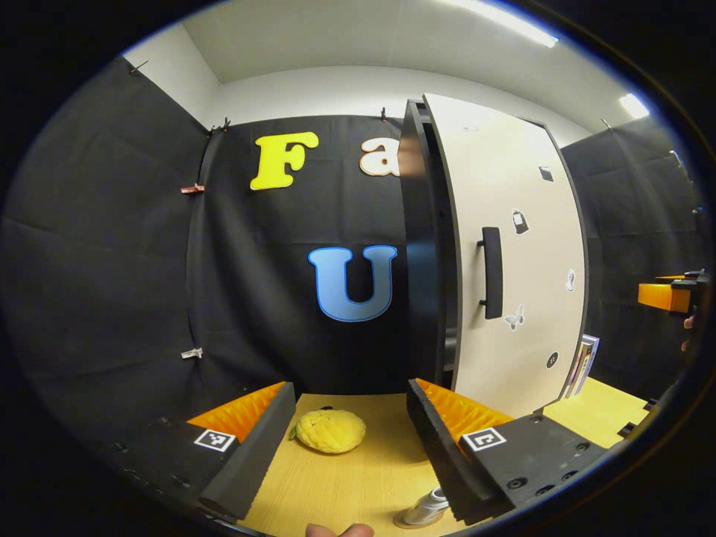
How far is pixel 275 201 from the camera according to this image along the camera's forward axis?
80.8 centimetres

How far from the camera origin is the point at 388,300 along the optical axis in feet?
2.717

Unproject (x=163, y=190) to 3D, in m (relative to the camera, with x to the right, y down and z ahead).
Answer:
(-0.638, -0.298, 0.551)

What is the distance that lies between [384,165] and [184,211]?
79.4cm

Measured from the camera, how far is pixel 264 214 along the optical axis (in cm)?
80.2

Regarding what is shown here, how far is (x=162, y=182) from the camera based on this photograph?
21.15 inches

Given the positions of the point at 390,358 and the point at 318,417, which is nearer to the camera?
the point at 318,417

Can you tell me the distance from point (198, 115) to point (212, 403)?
4.864 feet

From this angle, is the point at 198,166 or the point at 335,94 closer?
the point at 198,166

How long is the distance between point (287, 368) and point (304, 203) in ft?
2.279

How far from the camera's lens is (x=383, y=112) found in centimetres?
88.1

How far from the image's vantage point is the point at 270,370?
0.787m

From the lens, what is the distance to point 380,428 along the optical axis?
56.3cm

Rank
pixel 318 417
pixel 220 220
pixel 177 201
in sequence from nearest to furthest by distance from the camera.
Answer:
pixel 318 417, pixel 177 201, pixel 220 220

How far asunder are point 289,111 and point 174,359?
4.037 ft

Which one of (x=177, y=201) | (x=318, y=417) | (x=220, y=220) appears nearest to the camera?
(x=318, y=417)

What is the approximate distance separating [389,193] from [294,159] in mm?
400

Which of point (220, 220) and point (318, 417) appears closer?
point (318, 417)

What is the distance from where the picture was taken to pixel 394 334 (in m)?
0.826

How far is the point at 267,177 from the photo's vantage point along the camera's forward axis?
803 millimetres

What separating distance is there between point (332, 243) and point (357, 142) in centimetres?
50.4

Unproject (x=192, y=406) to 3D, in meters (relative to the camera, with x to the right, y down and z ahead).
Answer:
(-0.583, 0.560, 0.553)

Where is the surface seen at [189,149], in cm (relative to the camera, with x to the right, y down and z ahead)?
(-65.1, -53.3, 64.1)
